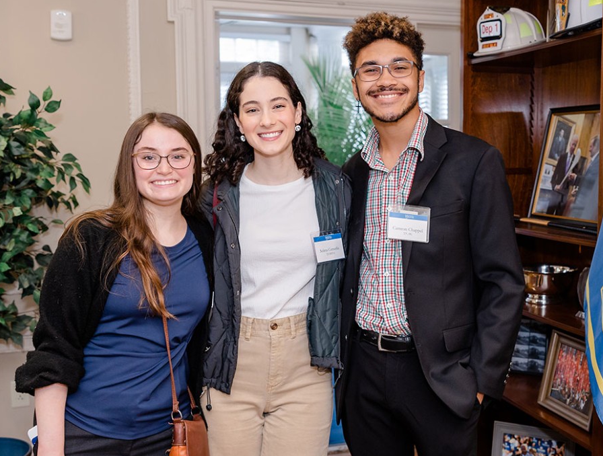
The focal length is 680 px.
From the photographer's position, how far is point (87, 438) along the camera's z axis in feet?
5.02

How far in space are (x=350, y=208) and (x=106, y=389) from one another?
2.73 ft

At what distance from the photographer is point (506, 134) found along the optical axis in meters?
2.79

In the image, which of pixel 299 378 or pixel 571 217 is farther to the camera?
pixel 571 217

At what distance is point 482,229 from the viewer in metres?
1.80

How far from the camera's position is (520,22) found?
99.1 inches

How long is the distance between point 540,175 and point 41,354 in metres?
1.92

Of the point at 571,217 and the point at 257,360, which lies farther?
the point at 571,217

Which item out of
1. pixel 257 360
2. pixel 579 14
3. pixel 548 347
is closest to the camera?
pixel 257 360

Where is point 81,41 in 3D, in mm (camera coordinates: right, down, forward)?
(-970, -821, 3026)

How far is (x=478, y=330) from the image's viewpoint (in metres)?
1.82

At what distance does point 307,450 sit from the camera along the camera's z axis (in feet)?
6.05

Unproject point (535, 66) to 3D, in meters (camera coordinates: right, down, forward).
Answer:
(0.94, -0.65, 2.78)

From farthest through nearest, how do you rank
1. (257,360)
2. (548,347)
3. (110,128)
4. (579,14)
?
(110,128), (548,347), (579,14), (257,360)

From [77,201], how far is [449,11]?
2083 mm

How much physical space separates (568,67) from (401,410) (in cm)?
157

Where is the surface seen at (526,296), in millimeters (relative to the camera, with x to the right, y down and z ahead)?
(850, 258, 2585)

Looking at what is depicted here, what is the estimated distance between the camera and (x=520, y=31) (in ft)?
8.26

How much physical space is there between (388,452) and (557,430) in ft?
2.44

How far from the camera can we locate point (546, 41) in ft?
7.76

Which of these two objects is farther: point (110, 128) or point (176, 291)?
point (110, 128)

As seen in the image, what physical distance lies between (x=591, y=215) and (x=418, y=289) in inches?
37.1

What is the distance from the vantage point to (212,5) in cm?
318
